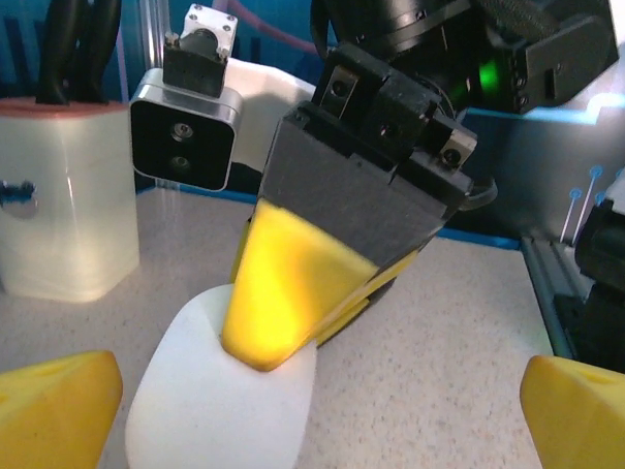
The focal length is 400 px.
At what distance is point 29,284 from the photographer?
1.422 ft

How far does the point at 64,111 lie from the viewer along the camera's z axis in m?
0.377

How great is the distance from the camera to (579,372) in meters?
0.077

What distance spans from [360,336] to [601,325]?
0.230 metres

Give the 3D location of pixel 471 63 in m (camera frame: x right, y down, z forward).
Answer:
(0.086, -0.093, 0.215)

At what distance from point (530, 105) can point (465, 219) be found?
541 mm

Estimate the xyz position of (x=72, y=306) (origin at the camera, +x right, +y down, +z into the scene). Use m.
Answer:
(-0.259, 0.078, 0.433)

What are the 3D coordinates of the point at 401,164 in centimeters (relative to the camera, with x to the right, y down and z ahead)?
(3.0, -2.4, 13.6)

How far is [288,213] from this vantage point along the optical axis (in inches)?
4.10

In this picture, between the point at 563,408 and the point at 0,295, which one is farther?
the point at 0,295

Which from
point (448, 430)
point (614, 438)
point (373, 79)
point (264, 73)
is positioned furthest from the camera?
point (448, 430)

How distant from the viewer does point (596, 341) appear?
0.387 meters

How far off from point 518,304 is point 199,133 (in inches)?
18.04

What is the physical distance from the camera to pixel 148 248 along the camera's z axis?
57.4cm

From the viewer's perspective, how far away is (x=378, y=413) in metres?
0.321

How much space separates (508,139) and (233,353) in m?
0.671

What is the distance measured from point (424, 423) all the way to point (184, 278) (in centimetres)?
32.4

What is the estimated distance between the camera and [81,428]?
0.080 m

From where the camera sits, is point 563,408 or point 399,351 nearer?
point 563,408

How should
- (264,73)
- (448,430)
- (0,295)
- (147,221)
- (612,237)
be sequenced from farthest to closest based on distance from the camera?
1. (147,221)
2. (0,295)
3. (612,237)
4. (448,430)
5. (264,73)

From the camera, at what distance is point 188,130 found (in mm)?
157

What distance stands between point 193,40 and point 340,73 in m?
0.061
